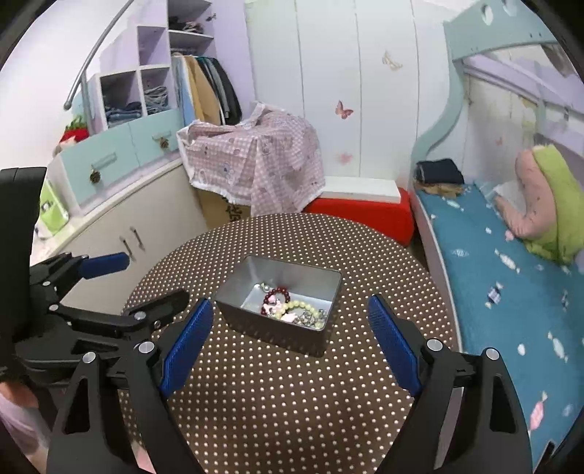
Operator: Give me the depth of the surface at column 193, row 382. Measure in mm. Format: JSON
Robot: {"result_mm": 236}
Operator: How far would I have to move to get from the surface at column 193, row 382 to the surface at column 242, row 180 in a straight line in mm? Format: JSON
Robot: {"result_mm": 873}
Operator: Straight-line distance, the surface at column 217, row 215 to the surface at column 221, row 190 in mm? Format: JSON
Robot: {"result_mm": 211}
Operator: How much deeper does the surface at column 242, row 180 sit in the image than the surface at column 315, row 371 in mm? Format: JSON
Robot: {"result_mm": 729}
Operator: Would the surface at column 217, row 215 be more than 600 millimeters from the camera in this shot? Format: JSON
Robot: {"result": true}
